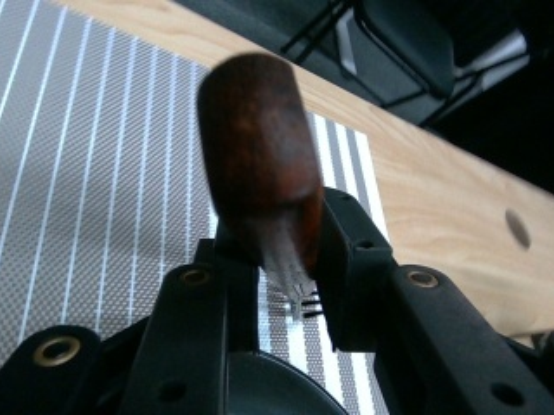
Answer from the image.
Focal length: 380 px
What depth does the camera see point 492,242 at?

39.3 cm, roughly.

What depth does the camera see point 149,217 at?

17.7 cm, roughly.

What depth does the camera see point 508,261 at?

39.6 cm, roughly.

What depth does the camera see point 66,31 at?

19.0 cm, roughly.

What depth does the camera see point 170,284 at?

7.1 cm, roughly.

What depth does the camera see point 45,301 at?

13.7 cm, roughly.

